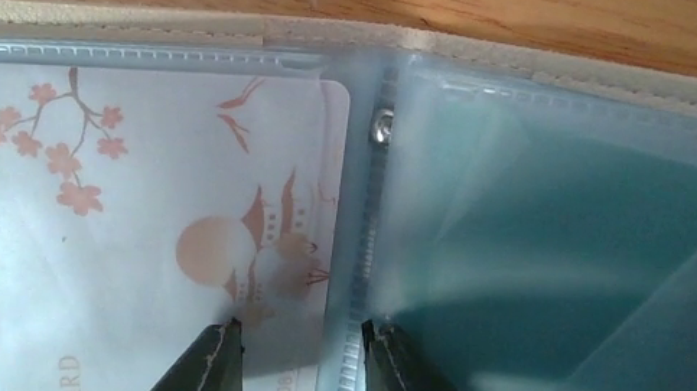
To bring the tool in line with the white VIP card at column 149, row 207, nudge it left.
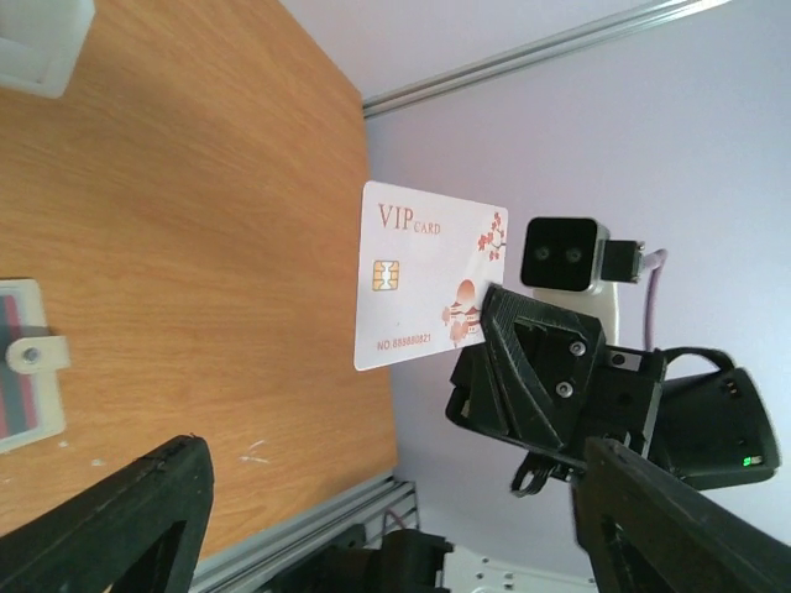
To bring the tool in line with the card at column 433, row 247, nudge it right.
